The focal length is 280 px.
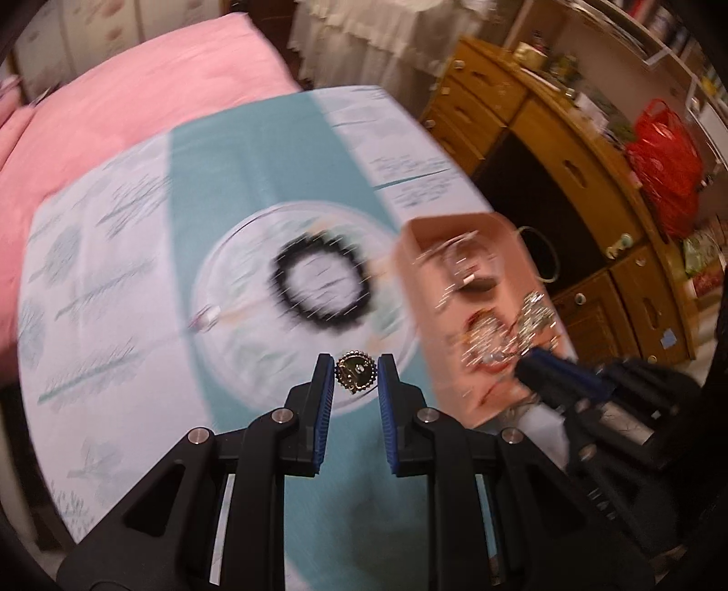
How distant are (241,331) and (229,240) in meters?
0.092

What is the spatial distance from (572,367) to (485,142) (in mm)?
917

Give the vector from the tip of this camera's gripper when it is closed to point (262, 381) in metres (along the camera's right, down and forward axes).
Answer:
(-0.076, 0.042, 0.077)

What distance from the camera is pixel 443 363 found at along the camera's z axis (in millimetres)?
206

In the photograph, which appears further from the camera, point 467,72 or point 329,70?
point 329,70

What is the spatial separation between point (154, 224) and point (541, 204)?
123.1 centimetres

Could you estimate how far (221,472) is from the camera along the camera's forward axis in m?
0.060

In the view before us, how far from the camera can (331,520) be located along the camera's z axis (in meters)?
0.168

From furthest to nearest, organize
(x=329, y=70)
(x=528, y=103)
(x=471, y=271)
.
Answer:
(x=329, y=70) > (x=528, y=103) > (x=471, y=271)

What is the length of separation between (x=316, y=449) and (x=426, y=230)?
22.6 cm

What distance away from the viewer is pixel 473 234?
0.883 feet

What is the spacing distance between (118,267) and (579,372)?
1.299 feet

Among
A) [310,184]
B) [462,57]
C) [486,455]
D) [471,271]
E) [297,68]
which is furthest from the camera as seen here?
[297,68]

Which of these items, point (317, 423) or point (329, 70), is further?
point (329, 70)

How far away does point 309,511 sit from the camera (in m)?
0.169

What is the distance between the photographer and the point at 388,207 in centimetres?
30.0

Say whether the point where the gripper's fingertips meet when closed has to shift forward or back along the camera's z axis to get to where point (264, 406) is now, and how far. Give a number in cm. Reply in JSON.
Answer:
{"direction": "forward", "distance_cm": 6.9}

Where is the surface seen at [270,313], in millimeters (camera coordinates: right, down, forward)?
(-74, 23, 232)

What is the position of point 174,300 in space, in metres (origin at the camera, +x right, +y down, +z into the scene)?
(-0.168, 0.013, 0.218)

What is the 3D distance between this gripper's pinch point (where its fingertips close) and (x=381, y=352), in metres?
0.108

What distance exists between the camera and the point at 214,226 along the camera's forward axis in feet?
0.837

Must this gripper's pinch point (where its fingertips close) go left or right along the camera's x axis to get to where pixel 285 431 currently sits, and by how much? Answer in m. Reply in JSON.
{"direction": "left", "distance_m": 0.021}

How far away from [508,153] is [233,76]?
92.5cm

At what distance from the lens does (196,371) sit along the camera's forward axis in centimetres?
19.9

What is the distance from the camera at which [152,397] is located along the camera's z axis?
0.181m

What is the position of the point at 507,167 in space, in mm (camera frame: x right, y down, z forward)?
(553, -440, 859)

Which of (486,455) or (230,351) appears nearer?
(486,455)
